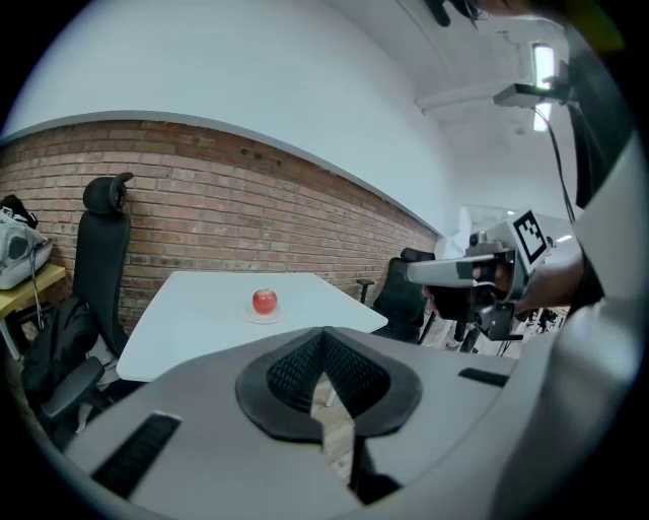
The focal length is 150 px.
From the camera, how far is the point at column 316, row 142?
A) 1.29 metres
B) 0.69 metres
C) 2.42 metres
B)
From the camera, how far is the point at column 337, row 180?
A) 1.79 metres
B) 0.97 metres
B)
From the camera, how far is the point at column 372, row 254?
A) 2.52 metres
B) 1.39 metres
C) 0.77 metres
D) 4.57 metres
B)
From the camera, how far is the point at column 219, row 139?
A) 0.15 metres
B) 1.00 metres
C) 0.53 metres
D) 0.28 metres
C)
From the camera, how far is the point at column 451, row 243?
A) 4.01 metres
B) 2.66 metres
B)
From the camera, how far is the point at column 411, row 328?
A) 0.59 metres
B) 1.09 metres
B)
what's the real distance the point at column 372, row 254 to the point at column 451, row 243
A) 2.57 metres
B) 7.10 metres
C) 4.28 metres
A)
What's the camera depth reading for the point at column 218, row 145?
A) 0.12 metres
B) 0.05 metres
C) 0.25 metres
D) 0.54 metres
D)
